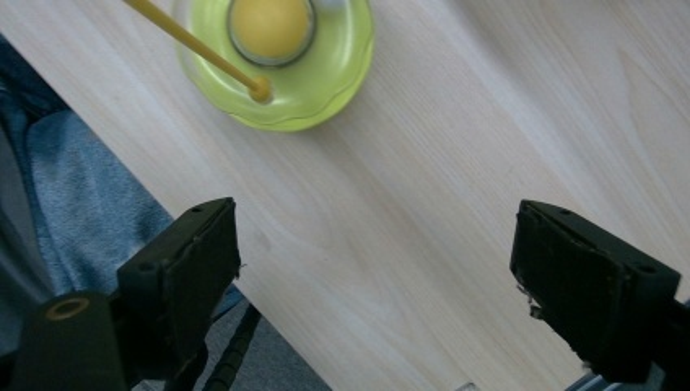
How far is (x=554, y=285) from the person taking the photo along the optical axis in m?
0.080

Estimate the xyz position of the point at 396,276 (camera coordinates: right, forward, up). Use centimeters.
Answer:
(3.1, 21.2, -4.9)

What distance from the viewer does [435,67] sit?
0.651 ft

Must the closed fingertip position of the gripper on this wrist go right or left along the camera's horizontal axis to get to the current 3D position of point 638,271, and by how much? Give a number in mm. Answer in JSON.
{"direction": "right", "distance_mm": 42}

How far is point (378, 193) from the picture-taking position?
20.7cm

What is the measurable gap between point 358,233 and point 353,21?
113 mm

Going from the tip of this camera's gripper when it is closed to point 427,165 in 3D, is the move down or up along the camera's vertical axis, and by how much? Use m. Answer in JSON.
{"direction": "up", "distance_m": 0.024}

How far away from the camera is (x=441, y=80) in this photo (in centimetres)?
19.9

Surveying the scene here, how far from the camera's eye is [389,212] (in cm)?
20.8

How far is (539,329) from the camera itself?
0.216 meters

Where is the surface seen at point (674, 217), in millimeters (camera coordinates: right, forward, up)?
(194, 207, -13)

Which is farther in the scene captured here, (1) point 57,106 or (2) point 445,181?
(1) point 57,106

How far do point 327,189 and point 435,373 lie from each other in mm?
133

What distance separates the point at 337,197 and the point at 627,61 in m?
0.180

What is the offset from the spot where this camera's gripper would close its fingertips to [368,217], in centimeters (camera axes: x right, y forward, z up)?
(0.5, 9.6, -0.7)

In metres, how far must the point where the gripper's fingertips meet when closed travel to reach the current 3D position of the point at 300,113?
0.070

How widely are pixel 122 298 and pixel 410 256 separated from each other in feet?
0.551

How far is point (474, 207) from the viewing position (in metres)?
0.207

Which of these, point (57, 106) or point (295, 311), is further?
point (57, 106)

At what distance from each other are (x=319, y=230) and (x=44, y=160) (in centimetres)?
19.4

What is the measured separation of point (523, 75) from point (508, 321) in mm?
146

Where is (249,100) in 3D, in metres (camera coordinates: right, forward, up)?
(-0.041, 0.155, 0.042)

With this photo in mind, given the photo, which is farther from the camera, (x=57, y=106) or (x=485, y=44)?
(x=57, y=106)

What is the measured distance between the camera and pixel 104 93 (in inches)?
7.96

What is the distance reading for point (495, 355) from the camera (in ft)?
0.714
